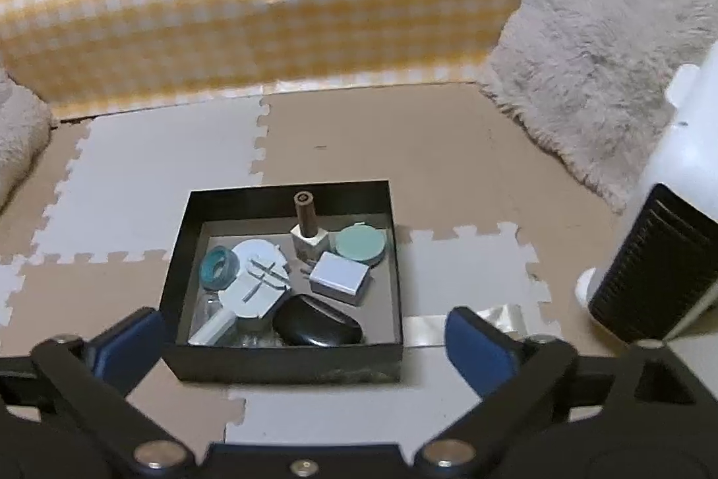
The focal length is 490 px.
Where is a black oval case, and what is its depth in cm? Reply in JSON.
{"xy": [303, 321], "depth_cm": 40.1}
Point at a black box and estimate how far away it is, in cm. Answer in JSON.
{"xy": [256, 211], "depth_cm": 49.3}
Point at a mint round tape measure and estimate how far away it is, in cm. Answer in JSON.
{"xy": [362, 244], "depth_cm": 47.0}
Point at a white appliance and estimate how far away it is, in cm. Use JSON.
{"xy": [699, 211], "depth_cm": 21.8}
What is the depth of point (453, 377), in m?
0.378
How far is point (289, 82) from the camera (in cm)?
70.6
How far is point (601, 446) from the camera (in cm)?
5.1
